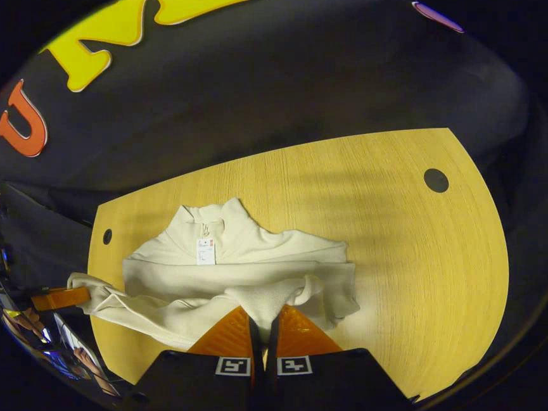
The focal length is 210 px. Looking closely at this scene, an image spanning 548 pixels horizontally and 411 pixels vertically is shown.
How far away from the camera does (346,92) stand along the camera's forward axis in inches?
11.35

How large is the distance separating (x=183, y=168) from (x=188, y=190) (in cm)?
7.1

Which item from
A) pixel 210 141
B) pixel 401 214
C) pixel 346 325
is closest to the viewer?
pixel 346 325

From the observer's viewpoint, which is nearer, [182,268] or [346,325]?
[346,325]

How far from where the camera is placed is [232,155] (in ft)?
1.49

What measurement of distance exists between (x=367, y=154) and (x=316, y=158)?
0.363 ft

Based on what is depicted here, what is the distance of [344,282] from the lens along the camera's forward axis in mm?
275

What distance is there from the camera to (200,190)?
17.89 inches

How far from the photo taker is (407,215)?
30.4 centimetres

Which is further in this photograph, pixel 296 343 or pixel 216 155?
pixel 216 155

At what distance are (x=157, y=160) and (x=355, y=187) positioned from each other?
440mm

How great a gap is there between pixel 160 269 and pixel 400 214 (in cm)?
48.4

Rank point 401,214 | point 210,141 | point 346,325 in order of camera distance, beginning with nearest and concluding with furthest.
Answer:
point 346,325
point 401,214
point 210,141

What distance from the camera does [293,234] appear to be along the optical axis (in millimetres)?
335

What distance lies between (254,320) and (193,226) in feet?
1.06

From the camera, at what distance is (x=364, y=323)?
0.24 m

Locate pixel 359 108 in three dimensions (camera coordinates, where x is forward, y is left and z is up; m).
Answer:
(0.324, -0.165, 0.212)

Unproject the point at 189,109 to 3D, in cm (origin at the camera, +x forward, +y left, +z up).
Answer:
(30.0, 14.6, 19.4)

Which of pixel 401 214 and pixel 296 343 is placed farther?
pixel 401 214

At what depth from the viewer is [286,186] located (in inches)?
15.70

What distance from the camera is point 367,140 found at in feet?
1.31

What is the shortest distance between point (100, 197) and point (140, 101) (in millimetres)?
493

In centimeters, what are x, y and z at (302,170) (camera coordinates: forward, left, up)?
(40.7, -5.9, 8.2)
